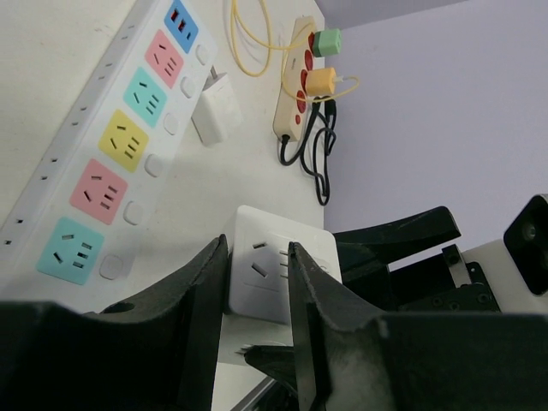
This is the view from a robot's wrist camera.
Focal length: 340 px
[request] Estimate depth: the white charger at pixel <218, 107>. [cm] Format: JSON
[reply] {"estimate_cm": 33.8}
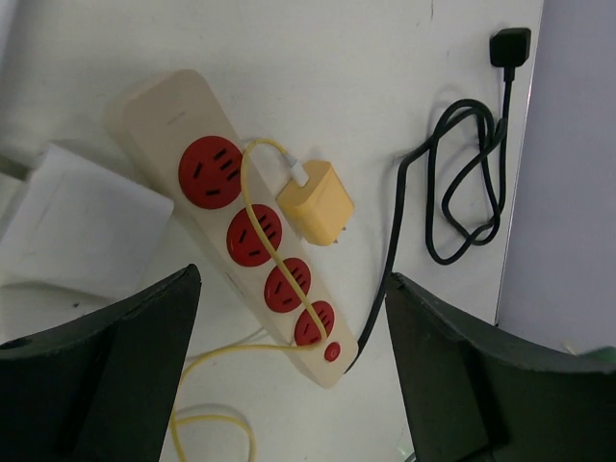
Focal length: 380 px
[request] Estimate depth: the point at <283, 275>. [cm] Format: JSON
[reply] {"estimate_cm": 23.6}
